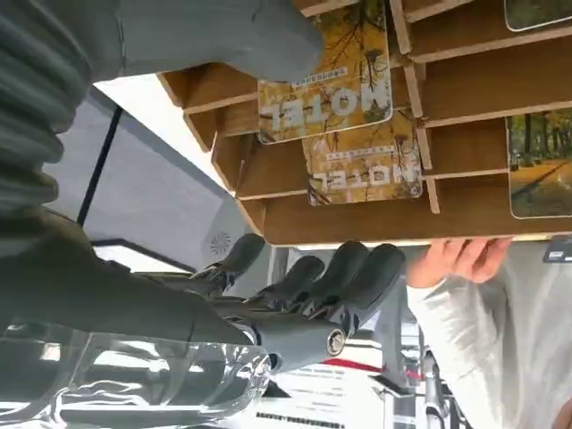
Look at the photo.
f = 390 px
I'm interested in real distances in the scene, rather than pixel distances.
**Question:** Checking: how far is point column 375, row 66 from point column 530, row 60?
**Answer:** 6.2 cm

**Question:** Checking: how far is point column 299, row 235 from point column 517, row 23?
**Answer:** 13.9 cm

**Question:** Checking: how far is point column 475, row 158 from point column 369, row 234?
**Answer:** 6.3 cm

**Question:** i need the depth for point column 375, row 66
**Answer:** 13.8 cm

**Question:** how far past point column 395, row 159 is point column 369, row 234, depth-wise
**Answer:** 2.8 cm

